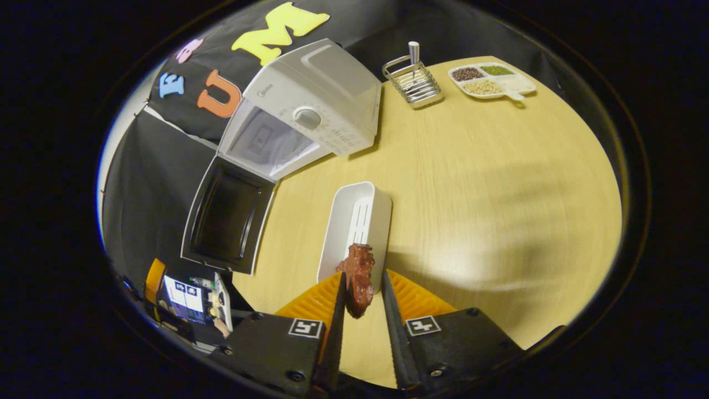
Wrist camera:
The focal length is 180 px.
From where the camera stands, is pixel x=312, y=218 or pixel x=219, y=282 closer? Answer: Pixel x=312, y=218
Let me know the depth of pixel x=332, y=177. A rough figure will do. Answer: Around 37 centimeters
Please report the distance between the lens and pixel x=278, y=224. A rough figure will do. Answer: Around 44 centimeters
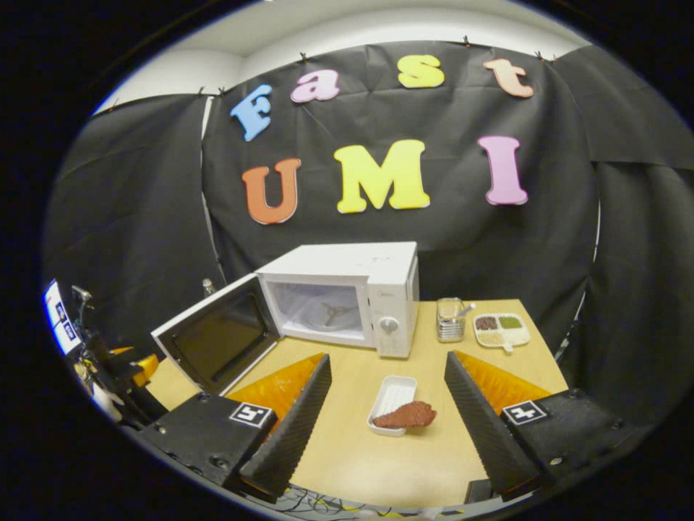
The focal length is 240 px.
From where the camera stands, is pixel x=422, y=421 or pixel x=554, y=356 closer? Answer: Pixel x=422, y=421
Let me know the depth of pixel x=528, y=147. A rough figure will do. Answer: Around 56 centimeters
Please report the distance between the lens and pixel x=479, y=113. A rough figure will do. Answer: Around 61 centimeters
